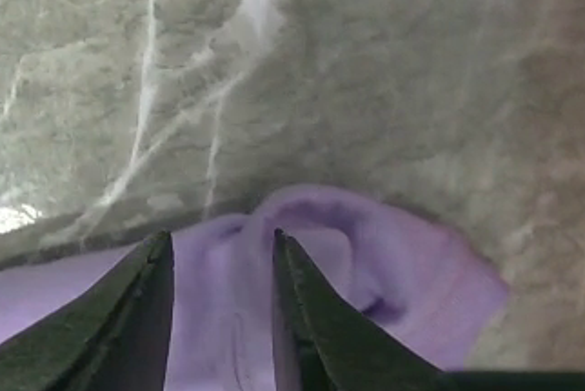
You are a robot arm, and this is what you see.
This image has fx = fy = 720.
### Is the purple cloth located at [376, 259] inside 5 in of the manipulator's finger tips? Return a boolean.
True

